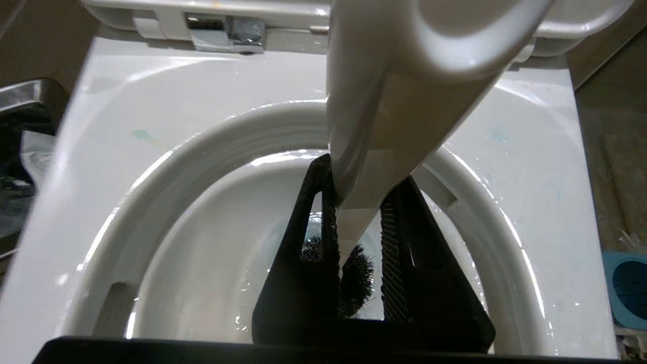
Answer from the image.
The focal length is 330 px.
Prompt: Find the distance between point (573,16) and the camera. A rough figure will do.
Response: 23 cm

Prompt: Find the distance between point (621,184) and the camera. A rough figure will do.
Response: 69 cm

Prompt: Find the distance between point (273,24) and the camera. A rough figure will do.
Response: 25 cm

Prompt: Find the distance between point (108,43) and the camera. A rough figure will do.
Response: 27 cm

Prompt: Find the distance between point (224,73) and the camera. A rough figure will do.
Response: 26 cm

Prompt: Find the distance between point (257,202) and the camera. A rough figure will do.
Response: 33 cm

